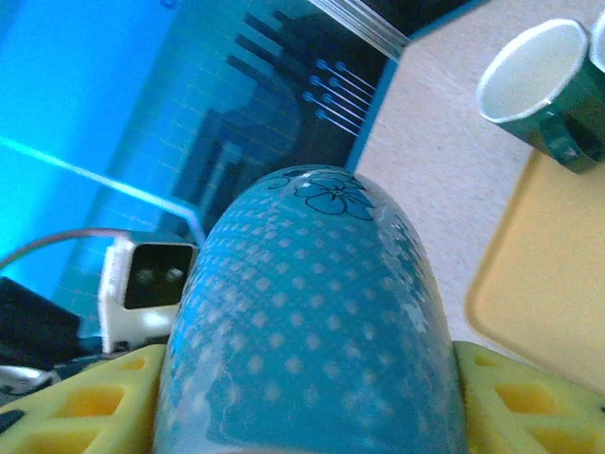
> Camera distance of the spot at pixel x=267, y=137? A rough figure will do.
29 inches
> Distance of the spot at pixel x=286, y=76 from the lens? A rough figure will do.
29 inches
> Give an estimate of the distance between the spot at pixel x=95, y=151 and the spot at pixel x=286, y=76. A rough figure will do.
15 inches
> Which one's nearer, the spot at pixel x=319, y=349 or the spot at pixel x=95, y=151?
The spot at pixel x=319, y=349
